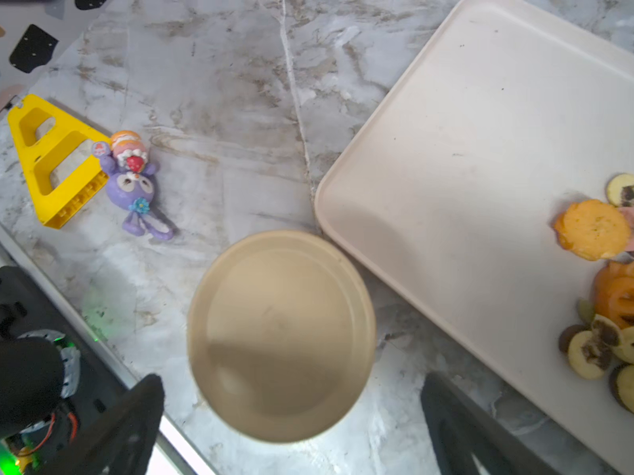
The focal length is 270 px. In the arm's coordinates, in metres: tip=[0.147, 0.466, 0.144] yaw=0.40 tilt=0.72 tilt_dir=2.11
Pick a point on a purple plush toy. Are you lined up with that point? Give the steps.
Purple plush toy: pixel (129, 185)
Spot straight below the gripper: (299, 379)
Offset right in the picture ~ -0.151 m
Offset up in the picture ~ 0.117 m
Picture right, in the arm's axes = (cos(yaw), sin(yaw)) = (cos(0.40), sin(0.40)) = (0.921, 0.389)
Picture up, in the arm's axes = (-sin(yaw), cos(yaw)) = (-0.389, 0.921)
Move = offset right * picture right + offset up * picture up = -0.151 * (0.921, 0.389) + 0.117 * (-0.389, 0.921) = (-0.185, 0.049) m
Target = tip + move = (0.147, 0.466) + (-0.185, 0.049) = (-0.038, 0.515) m
Distance to move = sqrt((-0.185)**2 + 0.049**2) = 0.191 m
Lined up (within 0.02 m)? 0.191 >= 0.02, so no
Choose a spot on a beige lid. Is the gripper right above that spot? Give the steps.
Beige lid: pixel (282, 320)
Spot straight below the gripper: (299, 379)
Offset right in the picture ~ -0.007 m
Offset up in the picture ~ 0.021 m
Picture right, in the arm's axes = (cos(yaw), sin(yaw)) = (cos(0.40), sin(0.40)) = (0.921, 0.389)
Picture up, in the arm's axes = (-sin(yaw), cos(yaw)) = (-0.389, 0.921)
Move = offset right * picture right + offset up * picture up = -0.007 * (0.921, 0.389) + 0.021 * (-0.389, 0.921) = (-0.015, 0.017) m
Target = tip + move = (0.147, 0.466) + (-0.015, 0.017) = (0.132, 0.483) m
Distance to move = sqrt((-0.015)**2 + 0.017**2) = 0.023 m
Lined up (within 0.02 m)? 0.023 >= 0.02, so no
